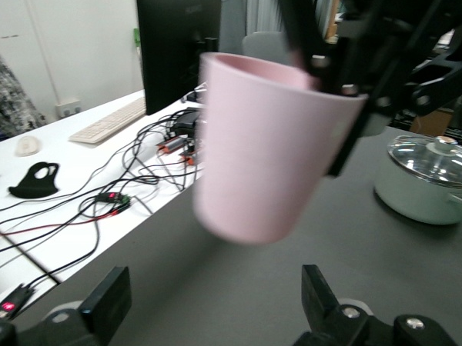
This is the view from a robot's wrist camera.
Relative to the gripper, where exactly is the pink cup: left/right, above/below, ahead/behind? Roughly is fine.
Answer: To get to the pink cup: 29 mm right, 82 mm up and 13 mm back.
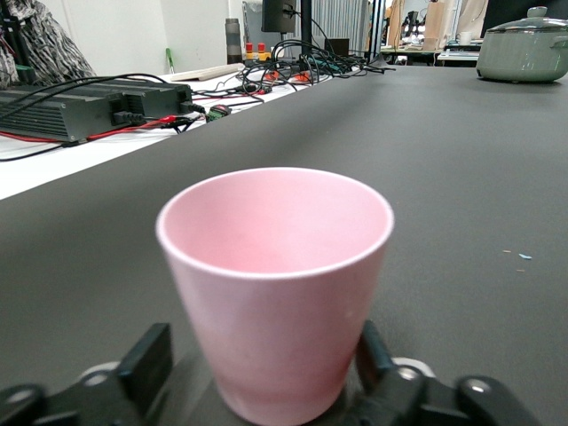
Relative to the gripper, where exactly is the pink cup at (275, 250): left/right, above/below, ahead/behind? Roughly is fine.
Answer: To get to the pink cup: 5 mm right, 48 mm up and 7 mm back.
